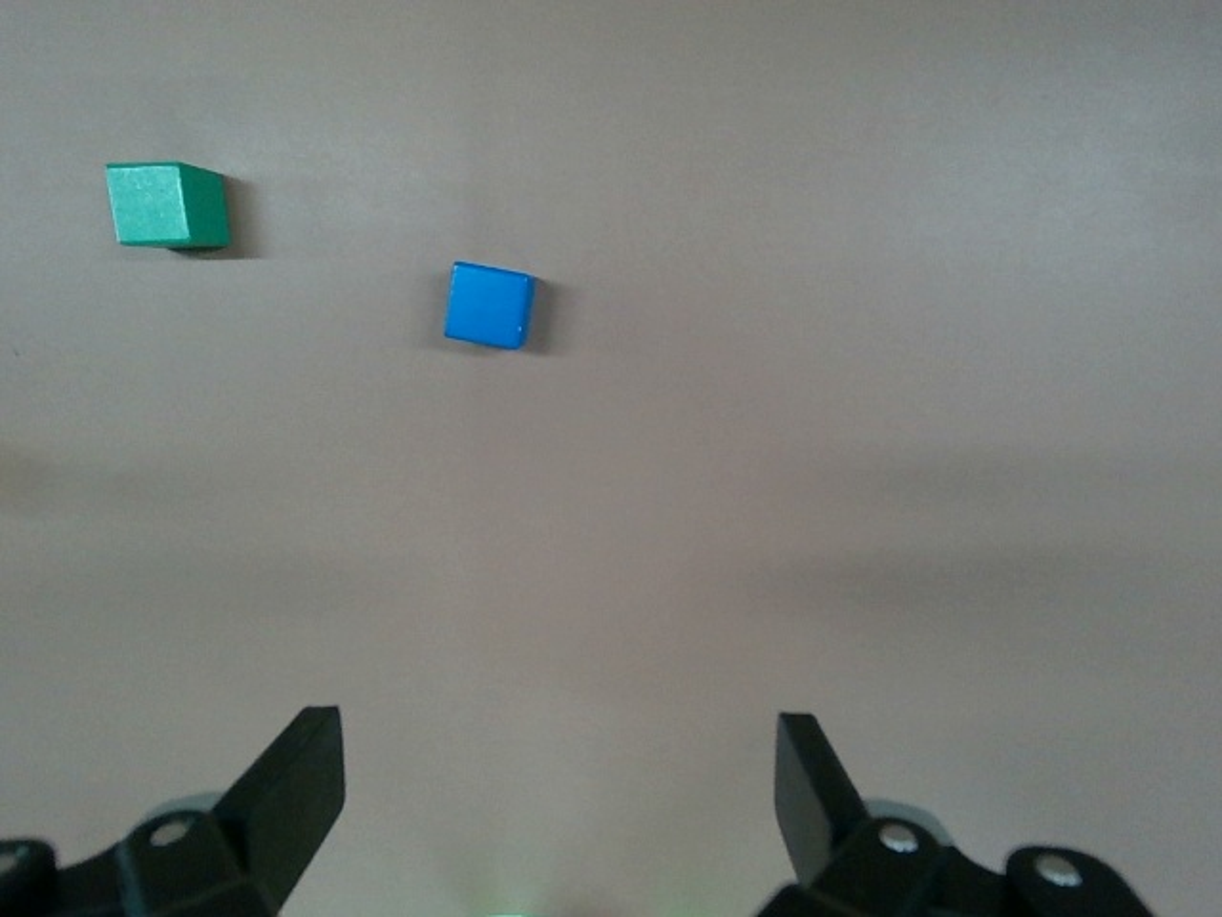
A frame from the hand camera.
How wide is the blue block at pixel column 489, row 306, for grasping purposes in meters?

0.056

Estimate, in the real 3D scene, the distance from the green block at pixel column 170, row 203 to the blue block at pixel column 489, row 306. (Unit: meters)

0.210

